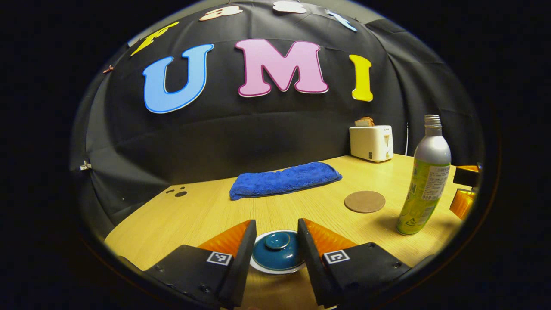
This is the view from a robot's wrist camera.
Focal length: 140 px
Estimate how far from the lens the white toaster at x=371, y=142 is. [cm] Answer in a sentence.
It's about 46 cm away.
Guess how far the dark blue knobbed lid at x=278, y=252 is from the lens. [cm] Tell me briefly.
Roughly 10 cm from the viewpoint.
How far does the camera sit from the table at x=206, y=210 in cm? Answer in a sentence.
It's about 32 cm away.
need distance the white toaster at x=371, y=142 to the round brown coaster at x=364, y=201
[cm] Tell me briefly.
Around 34 cm.
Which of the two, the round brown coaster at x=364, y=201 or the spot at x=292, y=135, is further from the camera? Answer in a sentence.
That's the spot at x=292, y=135.
